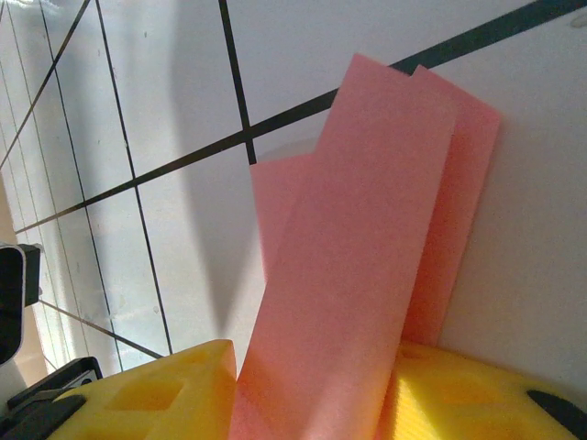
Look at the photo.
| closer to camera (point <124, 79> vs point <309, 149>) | Point <309, 149>. |
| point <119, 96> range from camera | 7.2 inches. |
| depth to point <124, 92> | 7.0 inches. |
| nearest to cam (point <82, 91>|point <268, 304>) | Point <268, 304>. |
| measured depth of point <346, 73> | 3.1 inches. |
